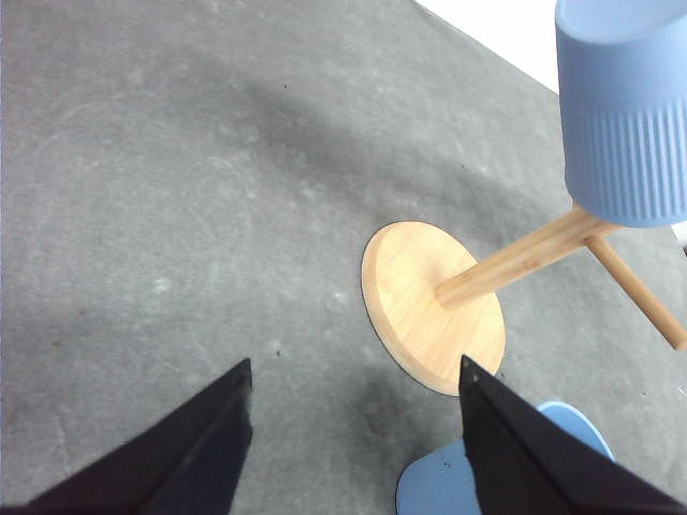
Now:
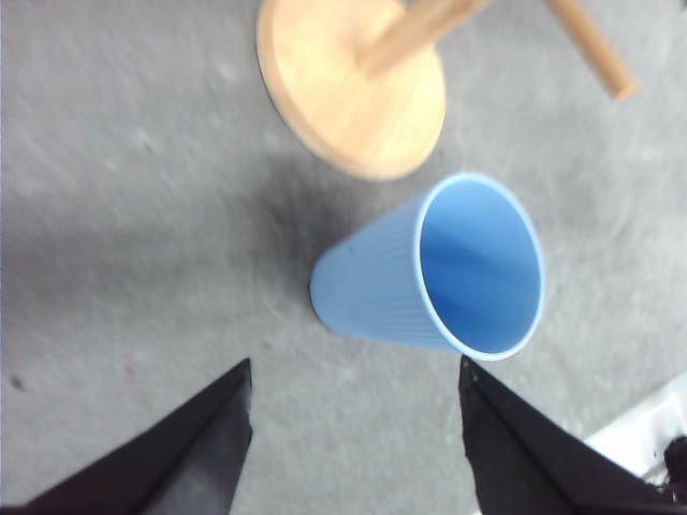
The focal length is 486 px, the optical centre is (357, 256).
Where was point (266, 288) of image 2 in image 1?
[360, 494]
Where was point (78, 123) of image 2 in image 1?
[232, 330]
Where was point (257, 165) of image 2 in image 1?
[357, 374]
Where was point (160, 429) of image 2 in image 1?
on the gripper
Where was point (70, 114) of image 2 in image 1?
[228, 322]
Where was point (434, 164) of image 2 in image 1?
hidden
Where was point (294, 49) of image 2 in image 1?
[391, 283]
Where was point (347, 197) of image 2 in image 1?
[427, 410]
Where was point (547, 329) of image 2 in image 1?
out of view
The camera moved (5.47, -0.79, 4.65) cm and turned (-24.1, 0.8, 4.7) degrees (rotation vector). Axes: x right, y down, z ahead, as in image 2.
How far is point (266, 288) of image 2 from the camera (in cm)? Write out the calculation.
In image 1: (360, 494)
Lens distortion: small
Corrected for the turn = (360, 494) rotated by (24.1, -0.8, -4.7) degrees = (363, 272)
Shift in x = 363 - 266 = 97 px
Pixels from centre = 363 - 357 = 6 px
Depth = (focal length * move right - pixels from centre * move ahead) / shift = (486 * 5.47 - 6 * 4.65) / 97 = (2658.42 - 27.9) / 97 = 2630.52 / 97 = 27.1 cm
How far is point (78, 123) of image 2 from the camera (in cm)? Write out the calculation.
In image 1: (232, 330)
Lens distortion: small
Corrected for the turn = (232, 330) rotated by (24.1, -0.8, -4.7) degrees = (220, 133)
Shift in x = 220 - 78 = 142 px
Pixels from centre = 220 - 357 = -137 px
Depth = (focal length * move right - pixels from centre * move ahead) / shift = (486 * 5.47 - (-137) * 4.65) / 142 = (2658.42 - (-637.05)) / 142 = 3295.47 / 142 = 23.2 cm
